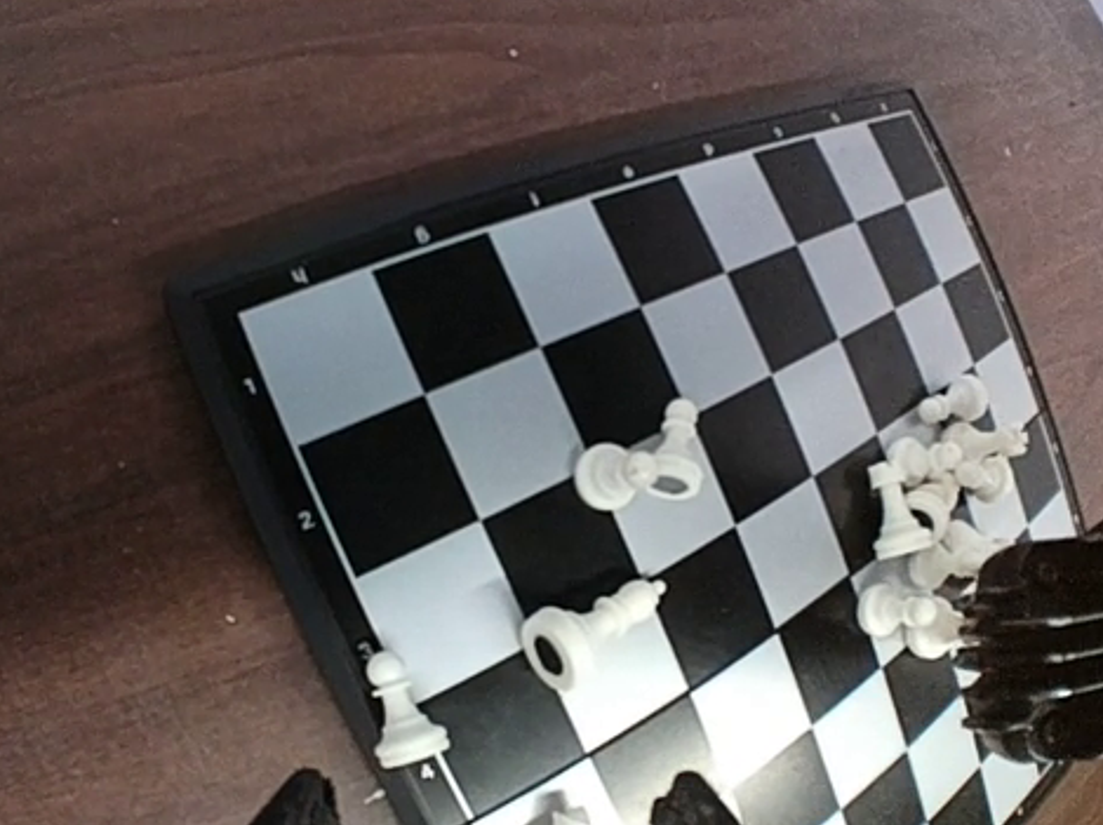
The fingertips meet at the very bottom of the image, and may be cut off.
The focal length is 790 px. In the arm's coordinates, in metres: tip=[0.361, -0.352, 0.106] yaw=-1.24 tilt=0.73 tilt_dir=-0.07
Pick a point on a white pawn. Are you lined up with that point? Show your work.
White pawn: at (408, 741)
Spot straight below the gripper: (391, 726)
Gap right in the image ≈ 0.003 m
Gap up in the image ≈ -0.003 m
Image right, in the arm's axes = (cos(yaw), sin(yaw)) = (cos(-1.24), sin(-1.24)) = (0.325, -0.946)
Image up, in the arm's axes = (-sin(yaw), cos(yaw)) = (0.946, 0.325)
Move = gap right × image right + gap up × image up = 0.003 × (0.325, -0.946) + (-0.003) × (0.946, 0.325) = (-0.002, -0.004) m
Goal = tip + move = (0.361, -0.352) + (-0.002, -0.004) = (0.359, -0.356) m
Length of the move = √((-0.002)² + (-0.004)²) = 0.004 m
Lined up (within 0.02 m)? 0.004 < 0.02, so yes
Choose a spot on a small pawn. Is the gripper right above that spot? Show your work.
Small pawn: at (967, 400)
Spot straight below the gripper: (391, 726)
Gap right in the image ≈ 0.185 m
Gap up in the image ≈ 0.084 m
Image right, in the arm's axes = (cos(yaw), sin(yaw)) = (cos(-1.24), sin(-1.24)) = (0.325, -0.946)
Image up, in the arm's axes = (-sin(yaw), cos(yaw)) = (0.946, 0.325)
Move = gap right × image right + gap up × image up = 0.185 × (0.325, -0.946) + 0.084 × (0.946, 0.325) = (0.140, -0.148) m
Goal = tip + move = (0.361, -0.352) + (0.140, -0.148) = (0.501, -0.500) m
Length of the move = √(0.140² + (-0.148)²) = 0.204 m
Lined up (within 0.02 m)? 0.204 ≥ 0.02, so no
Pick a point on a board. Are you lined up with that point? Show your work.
Board: at (408, 365)
Spot straight below the gripper: (391, 726)
Gap right in the image ≈ 0.004 m
Gap up in the image ≈ 0.080 m
Image right, in the arm's axes = (cos(yaw), sin(yaw)) = (cos(-1.24), sin(-1.24)) = (0.325, -0.946)
Image up, in the arm's axes = (-sin(yaw), cos(yaw)) = (0.946, 0.325)
Move = gap right × image right + gap up × image up = 0.004 × (0.325, -0.946) + 0.080 × (0.946, 0.325) = (0.077, 0.022) m
Goal = tip + move = (0.361, -0.352) + (0.077, 0.022) = (0.438, -0.330) m
Length of the move = √(0.077² + 0.022²) = 0.080 m
Lined up (within 0.02 m)? 0.080 ≥ 0.02, so no
